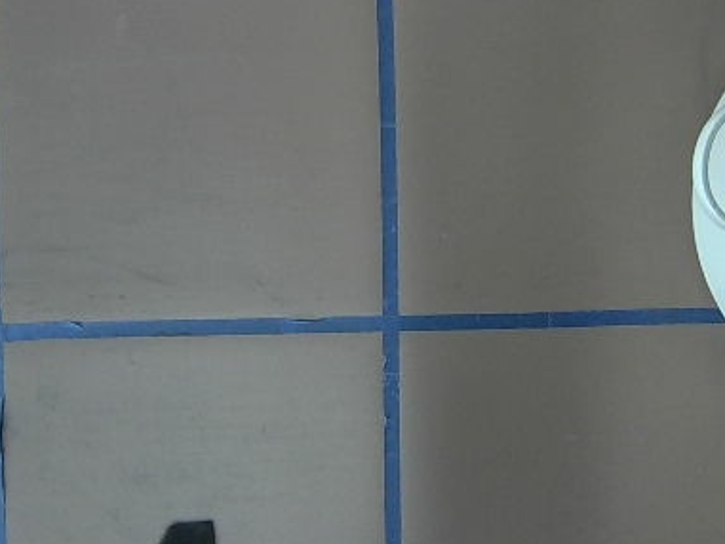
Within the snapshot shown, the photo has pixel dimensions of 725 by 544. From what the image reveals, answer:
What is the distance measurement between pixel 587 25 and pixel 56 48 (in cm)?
32.3

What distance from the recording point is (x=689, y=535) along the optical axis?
21.65 inches

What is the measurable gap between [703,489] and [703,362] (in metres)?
0.080

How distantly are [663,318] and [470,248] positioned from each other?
0.127 m

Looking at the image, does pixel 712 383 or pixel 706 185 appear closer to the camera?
pixel 706 185

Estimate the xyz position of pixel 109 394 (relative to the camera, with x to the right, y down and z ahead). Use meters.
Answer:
(-0.154, 0.074, 0.552)

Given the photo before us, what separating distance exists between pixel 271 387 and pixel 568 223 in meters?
0.208

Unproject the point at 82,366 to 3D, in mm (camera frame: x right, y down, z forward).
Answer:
(-170, 57, 551)

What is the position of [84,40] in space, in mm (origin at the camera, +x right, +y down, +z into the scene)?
(-168, -140, 534)

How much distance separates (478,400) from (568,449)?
0.064 metres

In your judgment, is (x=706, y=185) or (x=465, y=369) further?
(x=465, y=369)

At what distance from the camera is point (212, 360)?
1.801 ft

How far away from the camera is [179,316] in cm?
54.7

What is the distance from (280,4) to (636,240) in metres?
0.262

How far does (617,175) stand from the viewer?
0.532 m

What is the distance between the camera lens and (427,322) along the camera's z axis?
0.543 m

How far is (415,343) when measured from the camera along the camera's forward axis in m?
0.545

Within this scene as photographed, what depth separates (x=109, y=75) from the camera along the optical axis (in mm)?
536

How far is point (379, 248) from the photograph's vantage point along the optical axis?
0.540 meters

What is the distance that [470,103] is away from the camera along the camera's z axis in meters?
0.531

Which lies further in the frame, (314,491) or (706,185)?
(314,491)
